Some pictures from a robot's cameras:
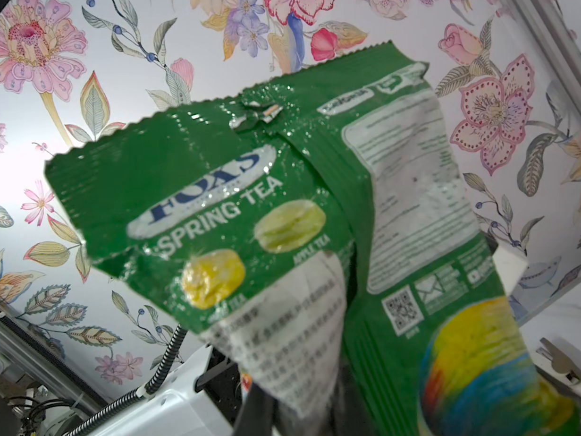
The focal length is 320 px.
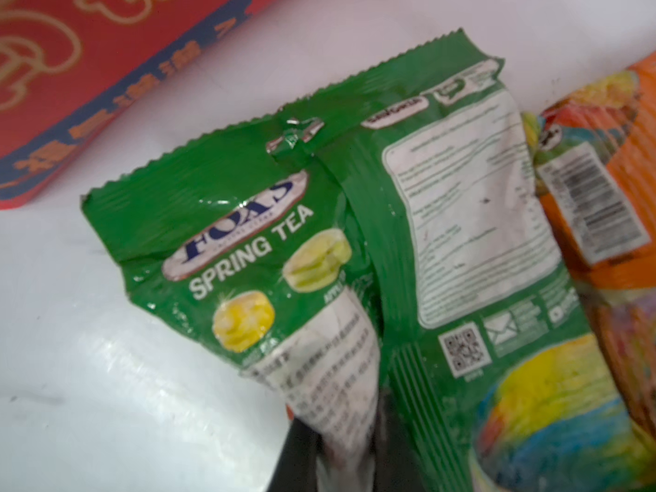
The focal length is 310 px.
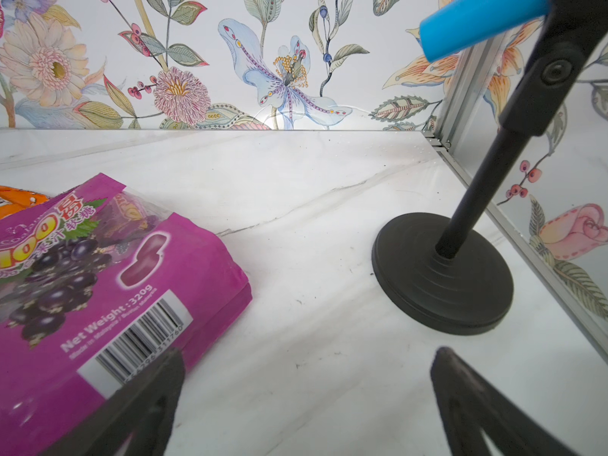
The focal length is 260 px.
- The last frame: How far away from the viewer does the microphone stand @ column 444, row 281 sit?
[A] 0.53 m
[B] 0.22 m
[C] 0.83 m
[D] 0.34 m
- B
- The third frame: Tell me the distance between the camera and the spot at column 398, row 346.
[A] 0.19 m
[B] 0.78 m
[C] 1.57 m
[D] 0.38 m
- A
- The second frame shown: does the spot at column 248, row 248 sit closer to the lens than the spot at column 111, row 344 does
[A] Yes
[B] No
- A
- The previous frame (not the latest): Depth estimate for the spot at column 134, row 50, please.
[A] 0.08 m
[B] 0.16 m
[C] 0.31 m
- A
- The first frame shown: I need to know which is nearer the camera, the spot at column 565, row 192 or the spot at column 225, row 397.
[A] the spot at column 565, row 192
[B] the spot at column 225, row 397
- B
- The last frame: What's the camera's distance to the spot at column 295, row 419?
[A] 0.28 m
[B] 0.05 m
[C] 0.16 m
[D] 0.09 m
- C
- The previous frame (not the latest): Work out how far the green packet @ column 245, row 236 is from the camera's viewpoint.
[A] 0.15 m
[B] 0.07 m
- B
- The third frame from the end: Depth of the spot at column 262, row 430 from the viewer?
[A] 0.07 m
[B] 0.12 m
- A
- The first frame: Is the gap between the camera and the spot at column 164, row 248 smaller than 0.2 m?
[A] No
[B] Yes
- B
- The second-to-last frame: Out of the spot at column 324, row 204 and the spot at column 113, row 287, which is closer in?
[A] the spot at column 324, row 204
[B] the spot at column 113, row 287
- A
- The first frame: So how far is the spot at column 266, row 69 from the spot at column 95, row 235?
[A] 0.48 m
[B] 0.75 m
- A
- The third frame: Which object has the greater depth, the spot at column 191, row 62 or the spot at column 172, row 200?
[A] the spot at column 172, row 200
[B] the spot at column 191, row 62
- B
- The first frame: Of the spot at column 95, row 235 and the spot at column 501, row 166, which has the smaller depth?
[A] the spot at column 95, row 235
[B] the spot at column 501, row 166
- A
